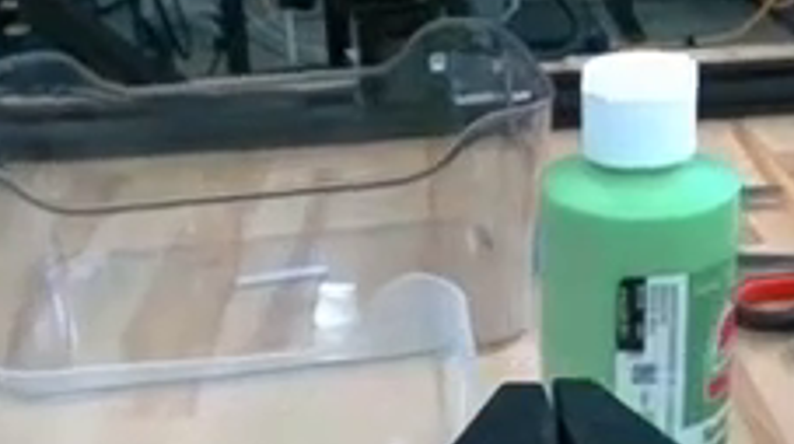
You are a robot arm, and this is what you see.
(1) If one arm comes in from the left edge of the photo and another from the right, which arm is nearer to the green bottle at (641, 201), left or right? Return JSON.
Solution: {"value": "right"}
(2) One statement says the green bottle at (641, 201) is right of the image centre; another says it is left. Which should be accepted, the second or the first? Return JSON.
Solution: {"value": "the first"}
(3) To drag the white cap at (641, 82) toward the middle of the image, which side of it do you hold, left or right? Return JSON.
Solution: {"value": "left"}
(4) Panning which way, left or right, would be a mistake if you want the white cap at (641, 82) centred in the shot? Return JSON.
Solution: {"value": "left"}
